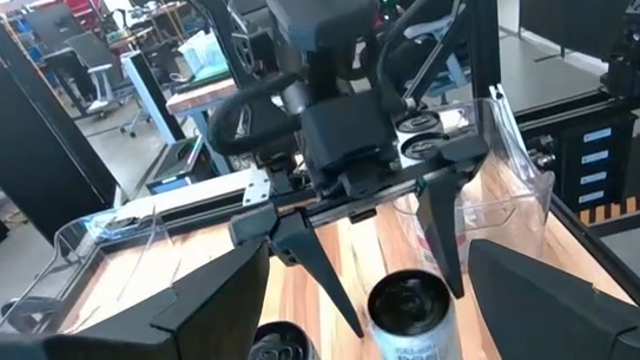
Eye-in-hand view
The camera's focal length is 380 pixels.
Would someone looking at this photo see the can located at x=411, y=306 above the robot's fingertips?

no

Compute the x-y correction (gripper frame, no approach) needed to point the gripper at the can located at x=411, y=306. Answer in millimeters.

36 mm right; 99 mm down

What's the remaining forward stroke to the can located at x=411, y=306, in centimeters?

roughly 11.0 cm

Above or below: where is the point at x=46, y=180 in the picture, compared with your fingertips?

above

